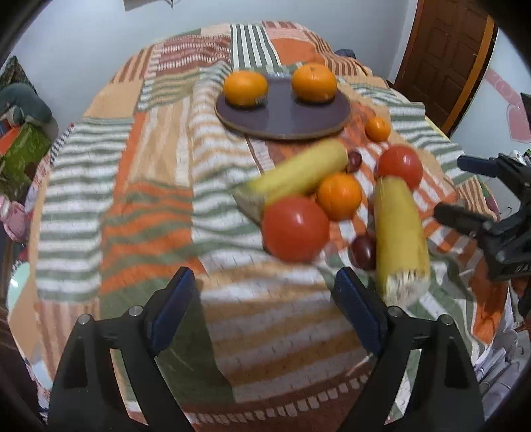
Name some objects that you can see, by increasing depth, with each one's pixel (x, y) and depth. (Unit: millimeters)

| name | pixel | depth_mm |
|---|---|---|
| yellow corn cob | [403, 266] | 93 |
| red tomato | [294, 228] | 121 |
| dark red grape | [362, 249] | 132 |
| red tomato | [401, 161] | 155 |
| yellow corn cob | [300, 174] | 157 |
| striped patchwork cloth | [138, 190] | 173 |
| dark red grape | [355, 157] | 188 |
| dark purple plate | [283, 116] | 249 |

